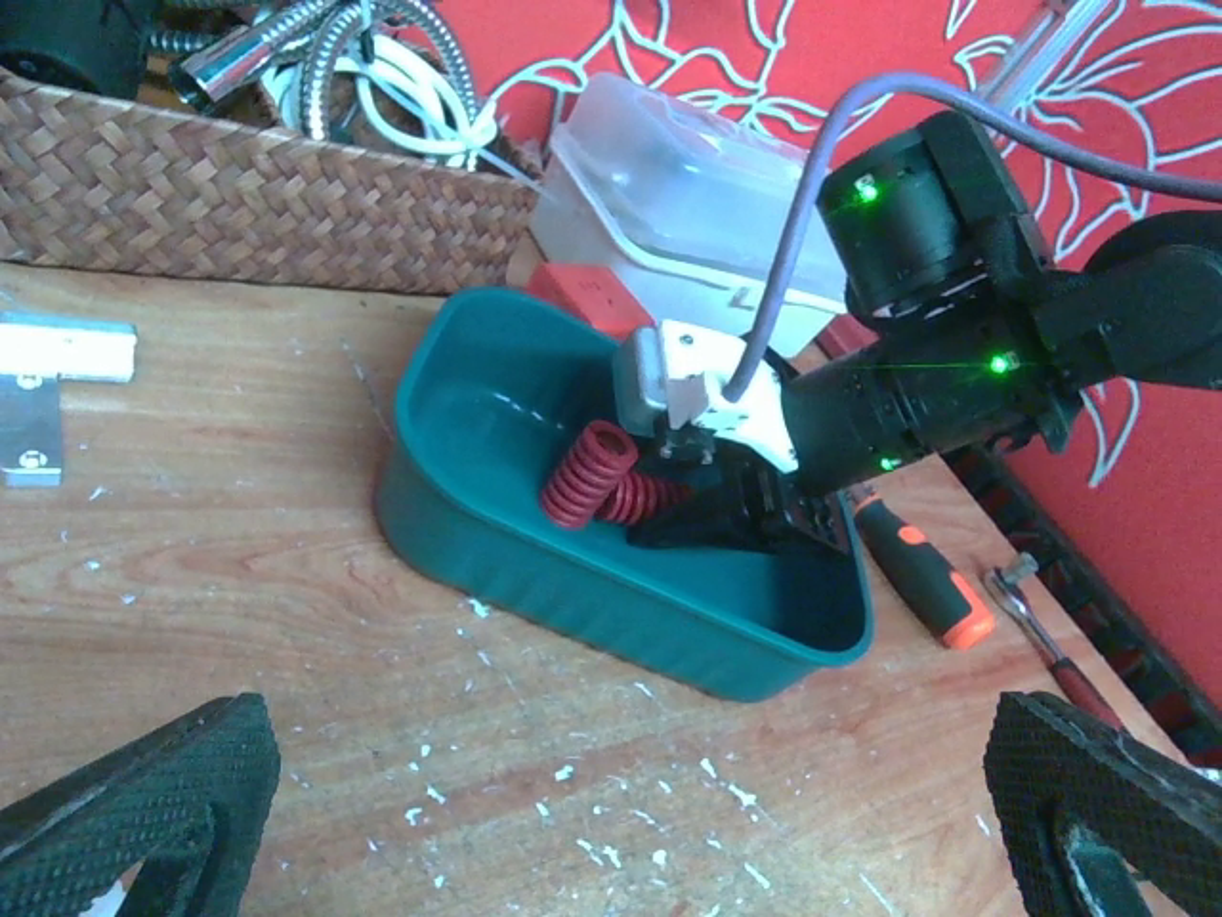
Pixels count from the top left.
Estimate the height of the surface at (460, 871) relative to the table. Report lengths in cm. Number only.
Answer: 0
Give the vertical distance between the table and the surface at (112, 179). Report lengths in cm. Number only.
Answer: 5
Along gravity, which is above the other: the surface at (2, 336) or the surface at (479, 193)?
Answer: surface at (479, 193)
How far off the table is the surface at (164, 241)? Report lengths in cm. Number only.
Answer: 3
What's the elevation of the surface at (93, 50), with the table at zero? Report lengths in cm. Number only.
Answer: 10
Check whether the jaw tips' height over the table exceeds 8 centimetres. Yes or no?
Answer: yes
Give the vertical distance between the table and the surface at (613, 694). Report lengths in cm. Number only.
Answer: 0
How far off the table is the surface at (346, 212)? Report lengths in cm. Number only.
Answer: 6
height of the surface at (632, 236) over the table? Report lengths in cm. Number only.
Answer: 7
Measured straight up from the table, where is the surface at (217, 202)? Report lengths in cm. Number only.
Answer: 5
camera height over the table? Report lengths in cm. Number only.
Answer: 26
